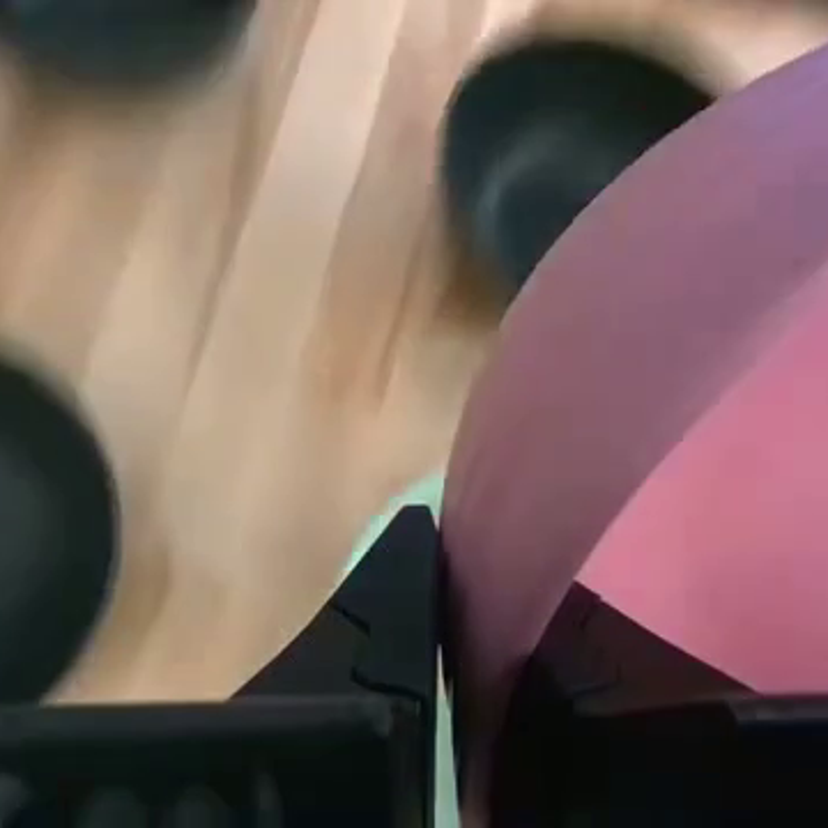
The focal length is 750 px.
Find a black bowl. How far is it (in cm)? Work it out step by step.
Position in the image: (564, 106)
Edge pixels: (456, 217), (628, 51)
Size in the image = sqrt((628 - 456)^2 + (217 - 51)^2) = 239 px
Physical size: about 11.9 cm
Distance = focal length * physical size / size in the image = 750 * 11.9 / 239 = 37.3 cm
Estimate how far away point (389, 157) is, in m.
0.370
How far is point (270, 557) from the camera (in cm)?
31.9
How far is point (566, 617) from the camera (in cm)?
7.2
